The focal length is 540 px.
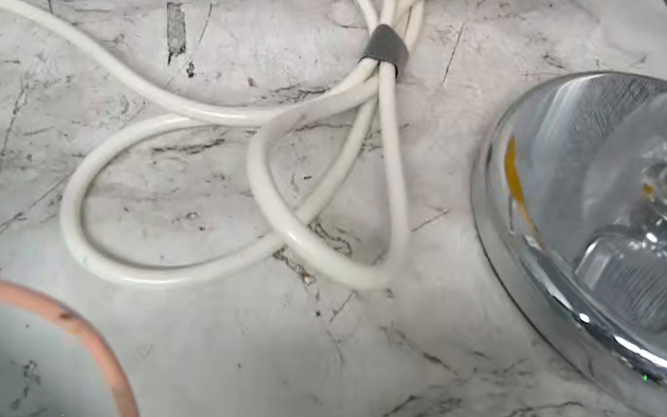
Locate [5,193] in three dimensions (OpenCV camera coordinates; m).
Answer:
(-0.129, -0.006, 0.210)

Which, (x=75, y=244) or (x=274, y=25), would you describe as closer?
(x=75, y=244)

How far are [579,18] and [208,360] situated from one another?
26.9cm

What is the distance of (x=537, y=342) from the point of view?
19.5cm

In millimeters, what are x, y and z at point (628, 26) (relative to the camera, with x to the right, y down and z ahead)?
(172, -100, 308)

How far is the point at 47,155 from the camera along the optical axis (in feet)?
0.727

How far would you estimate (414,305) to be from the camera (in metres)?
0.199

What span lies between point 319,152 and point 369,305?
0.070 meters

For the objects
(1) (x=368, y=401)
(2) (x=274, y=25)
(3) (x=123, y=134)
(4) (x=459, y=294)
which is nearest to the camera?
(1) (x=368, y=401)

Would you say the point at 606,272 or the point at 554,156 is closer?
the point at 606,272

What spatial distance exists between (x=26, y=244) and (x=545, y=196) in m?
0.197

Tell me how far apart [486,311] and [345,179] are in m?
0.074

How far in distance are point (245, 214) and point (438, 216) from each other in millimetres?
78

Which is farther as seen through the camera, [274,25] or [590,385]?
[274,25]

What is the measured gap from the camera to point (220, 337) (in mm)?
185

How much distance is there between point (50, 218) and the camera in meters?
0.206

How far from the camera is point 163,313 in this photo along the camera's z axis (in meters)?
0.188

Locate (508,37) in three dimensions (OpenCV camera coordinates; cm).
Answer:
(9.6, -8.9, 29.2)

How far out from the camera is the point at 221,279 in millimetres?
197

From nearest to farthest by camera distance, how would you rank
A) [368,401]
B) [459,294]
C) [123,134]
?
1. [368,401]
2. [459,294]
3. [123,134]

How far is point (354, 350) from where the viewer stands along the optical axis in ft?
0.615

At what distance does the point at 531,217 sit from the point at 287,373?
103 millimetres

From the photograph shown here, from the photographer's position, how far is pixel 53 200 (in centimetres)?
21.0
